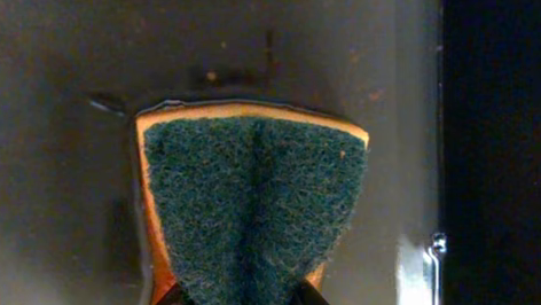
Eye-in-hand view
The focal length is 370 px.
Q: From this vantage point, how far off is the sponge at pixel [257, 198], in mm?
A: 90mm
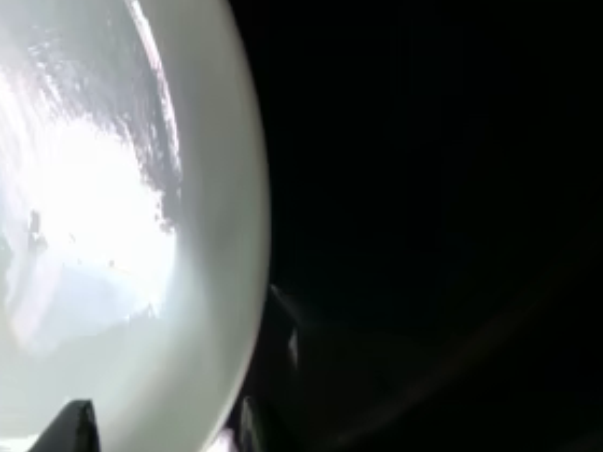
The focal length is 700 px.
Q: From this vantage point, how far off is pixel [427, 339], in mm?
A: 137mm
